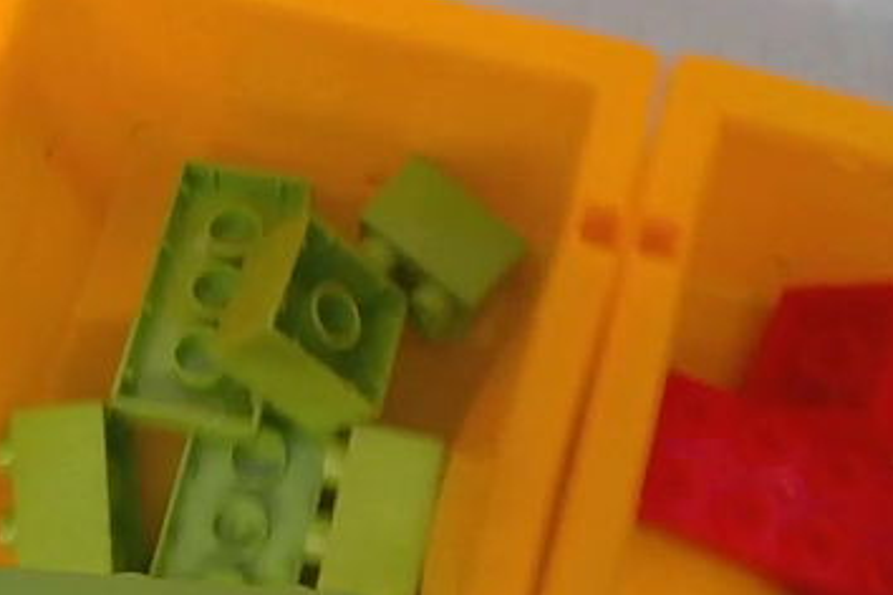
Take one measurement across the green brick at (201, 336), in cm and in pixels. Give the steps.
True size ≈ 5.7 cm
Edges: (181, 427), (240, 172)
Size in pixels = √((240 - 181)² + (427 - 172)²) = 262 px
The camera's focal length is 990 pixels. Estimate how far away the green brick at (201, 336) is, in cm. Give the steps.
Distance from the camera = focal length · true size / size in pixels = 990 · 5.7 / 262 = 21.5 cm
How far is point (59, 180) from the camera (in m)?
0.206
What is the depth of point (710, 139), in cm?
16.5
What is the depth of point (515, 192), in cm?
20.3
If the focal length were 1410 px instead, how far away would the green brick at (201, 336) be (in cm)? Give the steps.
Distance from the camera = focal length · true size / size in pixels = 1410 · 5.7 / 262 = 30.7 cm
